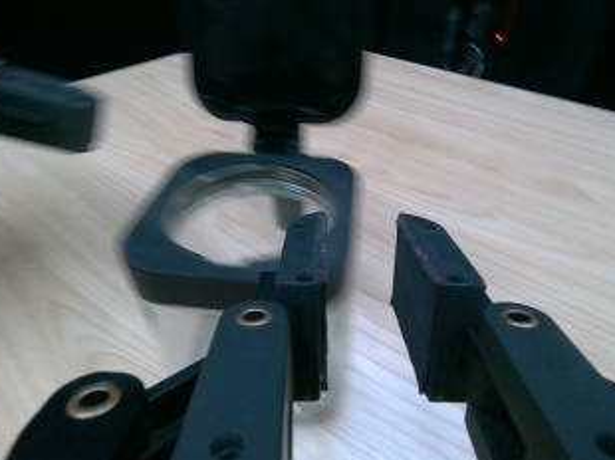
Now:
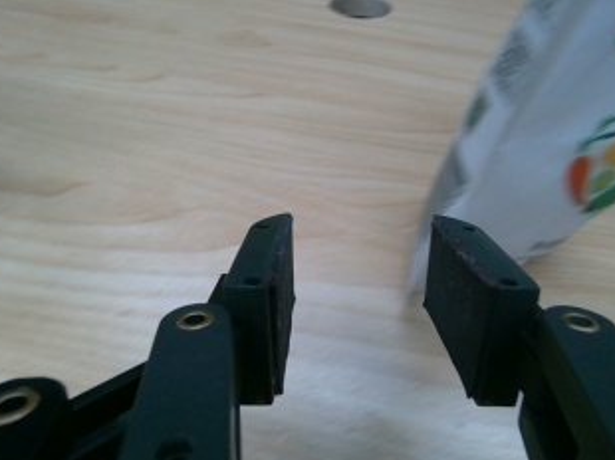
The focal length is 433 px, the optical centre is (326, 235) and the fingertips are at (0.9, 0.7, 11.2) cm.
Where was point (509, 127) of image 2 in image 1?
out of view
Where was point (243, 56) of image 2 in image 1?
[568, 209]
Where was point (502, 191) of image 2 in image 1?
out of view
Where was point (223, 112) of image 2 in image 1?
[557, 268]
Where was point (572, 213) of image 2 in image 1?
out of view
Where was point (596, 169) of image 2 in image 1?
out of view
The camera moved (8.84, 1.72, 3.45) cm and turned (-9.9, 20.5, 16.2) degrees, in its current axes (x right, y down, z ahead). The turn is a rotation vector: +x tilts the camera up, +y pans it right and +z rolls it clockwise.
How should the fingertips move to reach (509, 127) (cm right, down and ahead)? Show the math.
In image 1: out of view, so can't triangulate
Estimated depth ≈ 11.1 cm
Right of the camera = (x − centre x) × depth / focal length = (509 − 326) × 11.1 / 433 = 4.7 cm
Down from the camera = (y − centre y) × depth / focal length = (127 − 235) × 11.1 / 433 = -2.8 cm
From the fingertips = (right, down, depth) − fingertips = (4.7, -2.8, 11.1) − (0.9, 0.7, 11.2) = (3.8, -3.5, -0.1) cm
Between the fingers? no
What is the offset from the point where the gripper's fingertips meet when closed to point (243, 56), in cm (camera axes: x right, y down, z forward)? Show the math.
In image 1: (568, 209)
Lens distortion: small
With the camera's turn undone = (568, 209) rotated by (9.9, -20.5, -16.2) degrees = (374, 99)
Shift in x = 374 − 243 = 131 px
Pixels from centre = 374 − 326 = 48 px
Depth = (focal length × move right − pixels from centre × move ahead) / shift = (433 × 8.84 − 48 × 3.45) / 131 = (3827.72 − 165.6) / 131 = 3662.12 / 131 = 28.0 cm
Right of the camera = (x − centre x) × depth / focal length = (243 − 326) × 28.0 / 433 = -5.4 cm
Down from the camera = (y − centre y) × depth / focal length = (56 − 235) × 28.0 / 433 = -11.6 cm
From the fingertips = (right, down, depth) − fingertips = (-5.4, -11.6, 28.0) − (0.9, 0.7, 11.2) = (-6.3, -12.3, 16.8) cm
Between the fingers? no
